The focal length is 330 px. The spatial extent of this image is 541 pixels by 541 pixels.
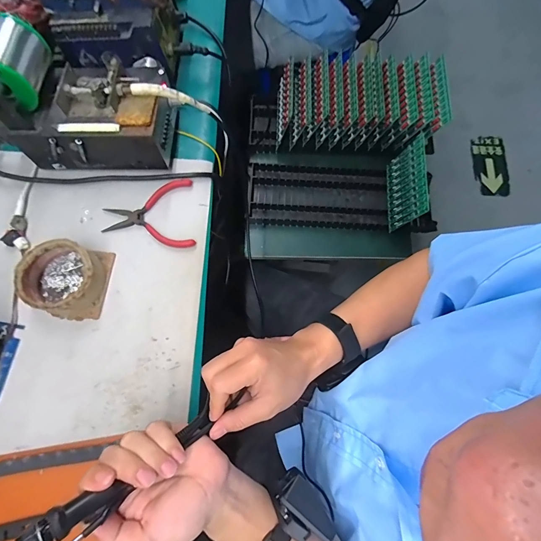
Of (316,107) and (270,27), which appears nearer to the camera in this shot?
(316,107)

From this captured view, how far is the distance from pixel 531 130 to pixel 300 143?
1.13m

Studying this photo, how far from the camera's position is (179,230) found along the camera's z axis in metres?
0.44

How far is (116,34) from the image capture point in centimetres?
43.4

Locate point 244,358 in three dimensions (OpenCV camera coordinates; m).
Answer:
(-0.025, 0.087, 0.325)

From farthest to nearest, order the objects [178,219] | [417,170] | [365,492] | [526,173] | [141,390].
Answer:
[526,173]
[417,170]
[178,219]
[141,390]
[365,492]

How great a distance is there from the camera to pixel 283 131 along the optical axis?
70.4cm

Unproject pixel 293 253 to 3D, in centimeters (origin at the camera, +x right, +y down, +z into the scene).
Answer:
(5.3, -3.9, 75.0)

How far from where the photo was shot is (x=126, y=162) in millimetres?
438

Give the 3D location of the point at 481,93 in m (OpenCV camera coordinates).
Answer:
(0.922, -0.771, 1.444)

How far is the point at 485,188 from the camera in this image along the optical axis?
1268 mm

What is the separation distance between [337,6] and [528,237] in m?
0.76

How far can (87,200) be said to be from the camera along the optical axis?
0.45m

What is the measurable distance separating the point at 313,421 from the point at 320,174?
523mm

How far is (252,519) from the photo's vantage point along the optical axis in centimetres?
31.3

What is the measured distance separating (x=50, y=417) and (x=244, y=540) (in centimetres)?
25.3

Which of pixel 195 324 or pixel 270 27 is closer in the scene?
pixel 195 324

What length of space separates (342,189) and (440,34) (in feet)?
4.21

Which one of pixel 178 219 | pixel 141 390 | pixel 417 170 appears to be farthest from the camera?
pixel 417 170

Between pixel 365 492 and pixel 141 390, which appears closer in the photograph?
pixel 365 492

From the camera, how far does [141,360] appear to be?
0.40 meters

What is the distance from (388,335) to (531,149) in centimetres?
132.6

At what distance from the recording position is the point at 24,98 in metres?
0.38
